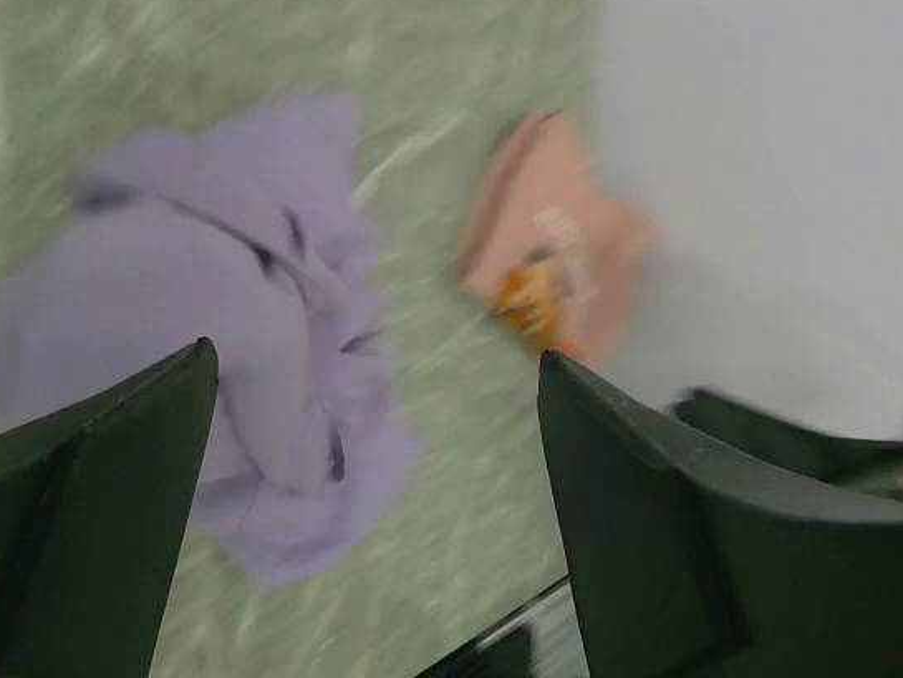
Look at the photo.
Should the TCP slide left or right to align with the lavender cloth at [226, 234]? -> left
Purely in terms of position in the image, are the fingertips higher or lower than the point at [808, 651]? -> higher
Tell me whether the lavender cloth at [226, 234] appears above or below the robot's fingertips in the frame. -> above
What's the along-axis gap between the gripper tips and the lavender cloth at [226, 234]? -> 22.7 cm
